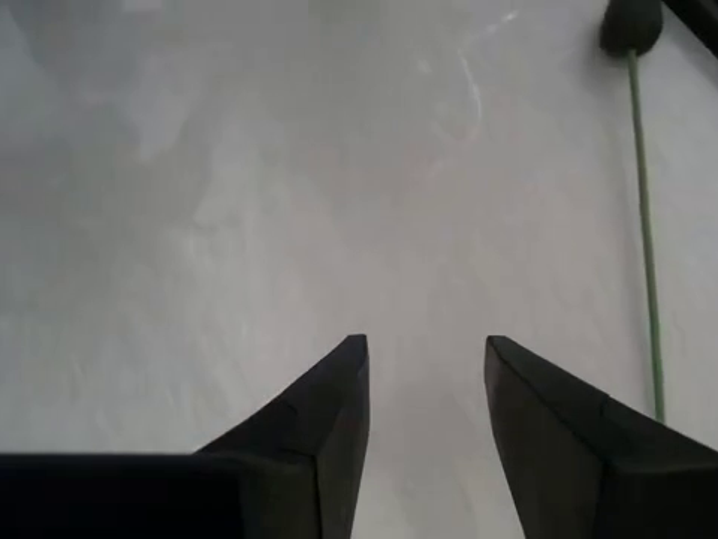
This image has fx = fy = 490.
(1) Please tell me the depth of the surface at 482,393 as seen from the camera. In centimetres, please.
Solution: 25
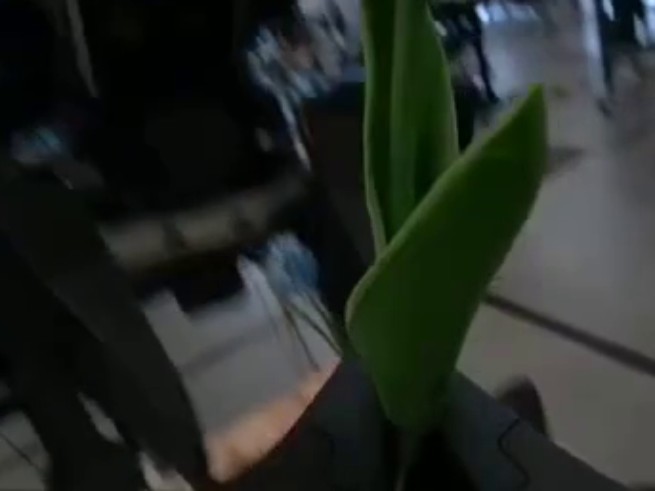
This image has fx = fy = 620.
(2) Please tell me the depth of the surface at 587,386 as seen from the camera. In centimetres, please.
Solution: 190
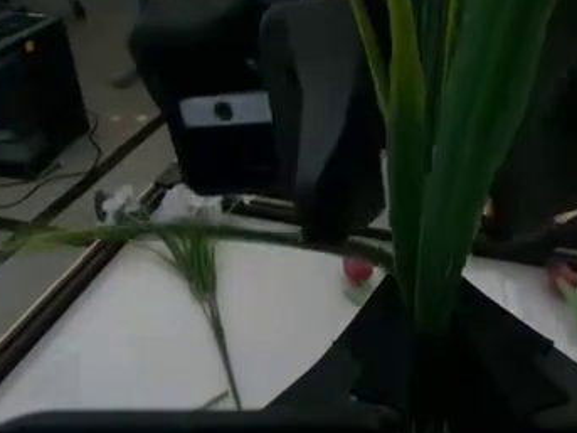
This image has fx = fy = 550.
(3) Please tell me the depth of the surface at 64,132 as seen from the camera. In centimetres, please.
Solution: 261
